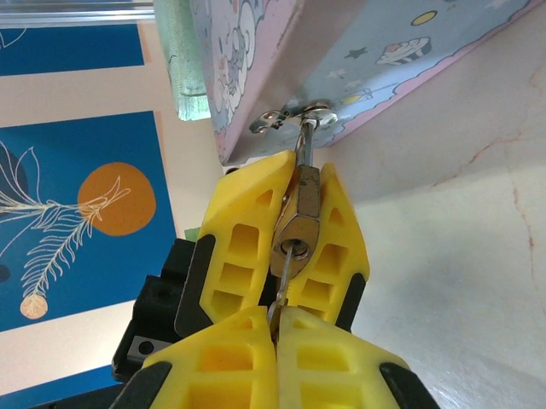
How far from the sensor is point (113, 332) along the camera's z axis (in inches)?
28.52

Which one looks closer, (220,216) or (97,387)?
(220,216)

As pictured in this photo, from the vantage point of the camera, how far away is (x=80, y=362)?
707mm

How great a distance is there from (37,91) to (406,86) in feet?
2.70

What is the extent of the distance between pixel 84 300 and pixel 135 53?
22.21 inches

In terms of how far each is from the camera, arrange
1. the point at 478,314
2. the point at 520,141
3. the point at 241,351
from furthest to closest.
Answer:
the point at 478,314
the point at 520,141
the point at 241,351

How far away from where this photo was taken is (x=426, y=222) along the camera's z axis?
0.15 meters

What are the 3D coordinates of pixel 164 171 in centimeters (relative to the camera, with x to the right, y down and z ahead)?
(-24.5, -7.5, 76.5)

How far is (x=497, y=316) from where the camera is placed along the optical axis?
126 millimetres

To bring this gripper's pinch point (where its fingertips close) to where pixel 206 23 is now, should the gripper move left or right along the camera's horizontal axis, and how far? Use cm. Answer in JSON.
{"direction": "left", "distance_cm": 3.6}

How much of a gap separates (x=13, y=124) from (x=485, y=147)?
861 millimetres

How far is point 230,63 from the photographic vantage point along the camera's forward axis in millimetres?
145

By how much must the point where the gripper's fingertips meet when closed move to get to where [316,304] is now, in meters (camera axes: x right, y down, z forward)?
(0.014, 0.001, 0.022)

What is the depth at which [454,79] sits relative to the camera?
0.412ft

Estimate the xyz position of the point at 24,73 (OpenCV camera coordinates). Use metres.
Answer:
(-0.527, -0.279, 0.708)

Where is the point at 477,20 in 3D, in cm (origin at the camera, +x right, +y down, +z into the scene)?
(5.9, -5.3, 9.4)

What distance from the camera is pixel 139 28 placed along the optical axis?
2.530 feet

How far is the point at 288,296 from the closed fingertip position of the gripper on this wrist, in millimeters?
23

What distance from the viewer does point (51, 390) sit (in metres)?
0.69

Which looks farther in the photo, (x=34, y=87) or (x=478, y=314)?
(x=34, y=87)

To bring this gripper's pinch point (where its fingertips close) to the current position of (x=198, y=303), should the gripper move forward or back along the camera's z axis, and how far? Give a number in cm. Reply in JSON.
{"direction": "forward", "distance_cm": 1.9}

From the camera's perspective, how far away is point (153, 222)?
0.75 m

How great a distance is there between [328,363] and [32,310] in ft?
2.69

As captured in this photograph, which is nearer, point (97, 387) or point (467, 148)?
point (467, 148)

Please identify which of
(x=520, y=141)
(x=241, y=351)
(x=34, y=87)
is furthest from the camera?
(x=34, y=87)

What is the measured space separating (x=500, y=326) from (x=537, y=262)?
33 mm

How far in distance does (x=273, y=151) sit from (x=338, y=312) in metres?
0.10
